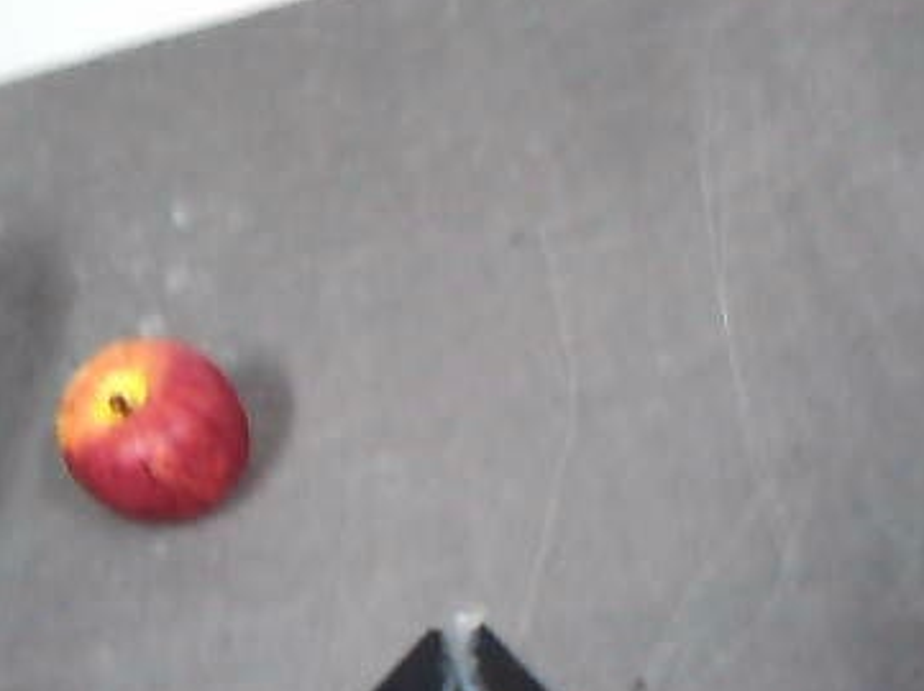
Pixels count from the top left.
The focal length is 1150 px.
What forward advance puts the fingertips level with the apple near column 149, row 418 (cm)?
30.3
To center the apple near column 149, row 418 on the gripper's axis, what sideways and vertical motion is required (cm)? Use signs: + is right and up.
(-12.0, -8.3)
